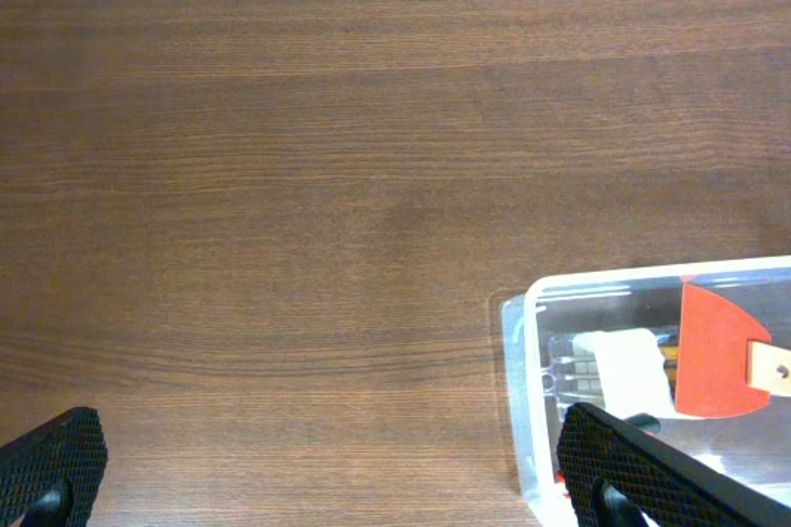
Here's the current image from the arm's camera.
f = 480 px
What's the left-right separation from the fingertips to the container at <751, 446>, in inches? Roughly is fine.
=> 13 inches to the right
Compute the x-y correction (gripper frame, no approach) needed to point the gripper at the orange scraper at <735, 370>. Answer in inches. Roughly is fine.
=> 12 inches to the right / 6 inches down
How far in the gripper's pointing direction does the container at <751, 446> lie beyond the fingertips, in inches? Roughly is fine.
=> 8 inches
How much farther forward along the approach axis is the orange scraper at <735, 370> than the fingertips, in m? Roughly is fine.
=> 0.21 meters
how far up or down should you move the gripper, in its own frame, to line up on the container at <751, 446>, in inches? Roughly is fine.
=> 9 inches down
